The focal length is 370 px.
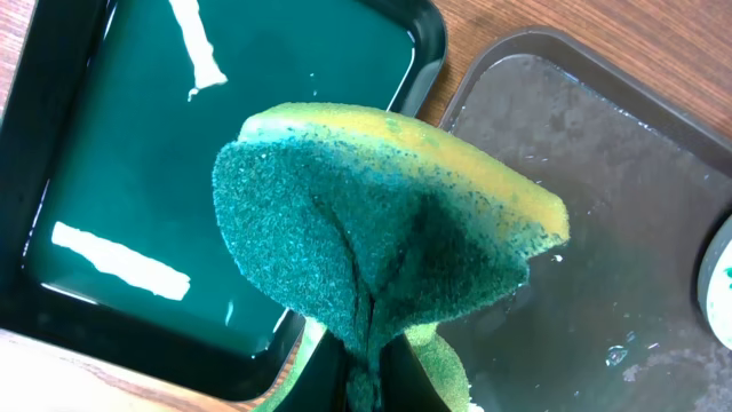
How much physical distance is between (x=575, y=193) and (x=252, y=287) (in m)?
0.241

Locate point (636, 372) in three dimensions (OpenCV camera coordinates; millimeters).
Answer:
(234, 144, 319)

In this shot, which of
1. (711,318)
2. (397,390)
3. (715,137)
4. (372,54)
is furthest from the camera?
(711,318)

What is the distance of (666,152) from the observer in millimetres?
267

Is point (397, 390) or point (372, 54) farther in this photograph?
point (372, 54)

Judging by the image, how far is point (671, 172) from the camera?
10.71 inches

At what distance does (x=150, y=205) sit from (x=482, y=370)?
0.276 metres

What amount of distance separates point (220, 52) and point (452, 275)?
209mm

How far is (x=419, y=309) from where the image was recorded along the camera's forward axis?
7.3cm

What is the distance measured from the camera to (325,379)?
0.212ft

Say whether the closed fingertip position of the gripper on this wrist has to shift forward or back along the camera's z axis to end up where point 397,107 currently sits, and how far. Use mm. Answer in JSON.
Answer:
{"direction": "forward", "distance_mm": 141}

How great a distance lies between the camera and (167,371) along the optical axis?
0.238 m

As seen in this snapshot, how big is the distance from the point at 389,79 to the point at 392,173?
0.178m

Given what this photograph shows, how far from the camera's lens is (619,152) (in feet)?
0.865

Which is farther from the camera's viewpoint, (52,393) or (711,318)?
(711,318)

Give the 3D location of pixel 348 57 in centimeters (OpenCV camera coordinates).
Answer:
(-1.1, -9.2, 22.8)

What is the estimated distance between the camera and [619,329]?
0.304 meters

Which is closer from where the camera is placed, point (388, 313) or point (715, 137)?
point (388, 313)

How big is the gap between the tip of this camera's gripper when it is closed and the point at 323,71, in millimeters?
179

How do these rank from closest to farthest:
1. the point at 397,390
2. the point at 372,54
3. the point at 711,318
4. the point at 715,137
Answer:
the point at 397,390, the point at 372,54, the point at 715,137, the point at 711,318

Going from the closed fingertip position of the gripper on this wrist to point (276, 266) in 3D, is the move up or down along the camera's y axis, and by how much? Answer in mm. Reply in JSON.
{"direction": "up", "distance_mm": 21}

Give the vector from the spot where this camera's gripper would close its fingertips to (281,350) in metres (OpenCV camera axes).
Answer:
(-0.058, 0.066, 0.162)

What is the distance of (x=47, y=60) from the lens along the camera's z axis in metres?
0.187

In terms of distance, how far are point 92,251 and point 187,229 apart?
0.063 m

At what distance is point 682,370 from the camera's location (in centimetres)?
32.4

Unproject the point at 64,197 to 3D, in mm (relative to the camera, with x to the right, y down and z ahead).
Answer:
(-189, -6, 229)
